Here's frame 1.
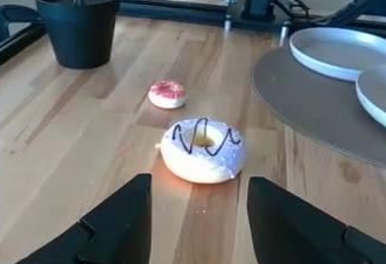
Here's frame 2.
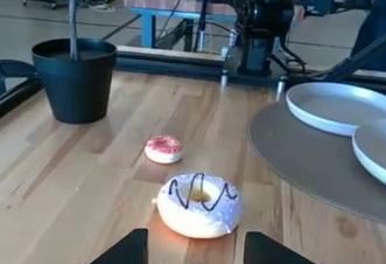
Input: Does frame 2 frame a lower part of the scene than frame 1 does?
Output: No
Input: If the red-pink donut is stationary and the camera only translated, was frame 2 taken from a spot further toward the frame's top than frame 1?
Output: Yes
